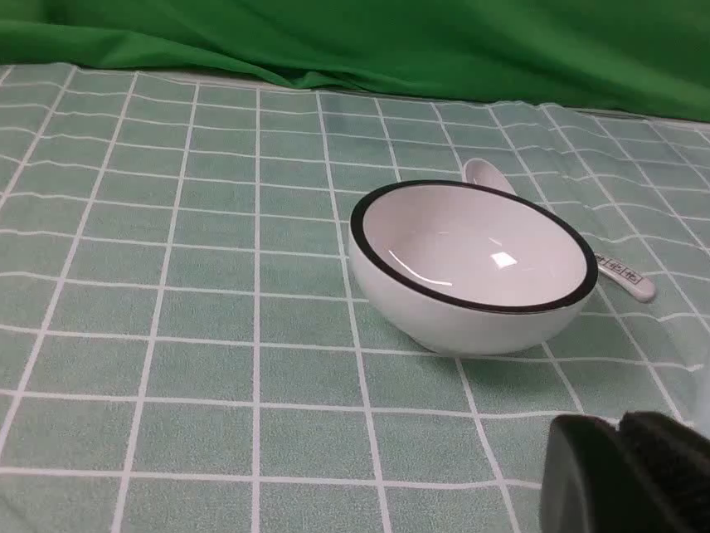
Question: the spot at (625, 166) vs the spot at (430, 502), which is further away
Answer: spot at (625, 166)

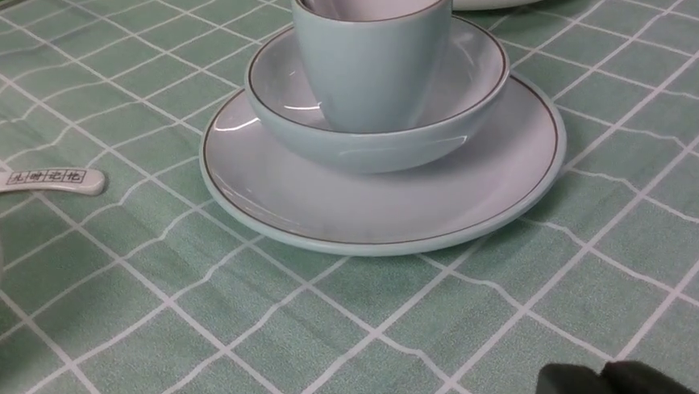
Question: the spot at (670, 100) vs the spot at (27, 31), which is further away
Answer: spot at (27, 31)

